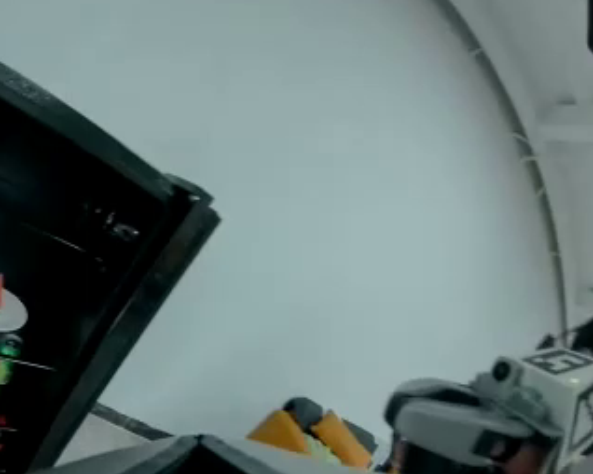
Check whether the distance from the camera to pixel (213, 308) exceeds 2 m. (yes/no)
No.
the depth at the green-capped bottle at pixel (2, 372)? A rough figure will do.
About 0.35 m.
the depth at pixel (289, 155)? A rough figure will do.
About 1.11 m.
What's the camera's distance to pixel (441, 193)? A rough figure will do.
About 1.47 m.
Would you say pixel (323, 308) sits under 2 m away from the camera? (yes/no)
Yes.
